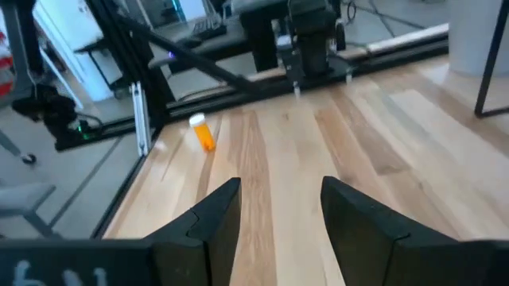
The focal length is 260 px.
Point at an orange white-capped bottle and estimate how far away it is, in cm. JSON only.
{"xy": [196, 120], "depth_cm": 42.0}
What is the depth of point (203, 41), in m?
0.933
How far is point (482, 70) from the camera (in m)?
0.406
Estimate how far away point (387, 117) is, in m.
0.391
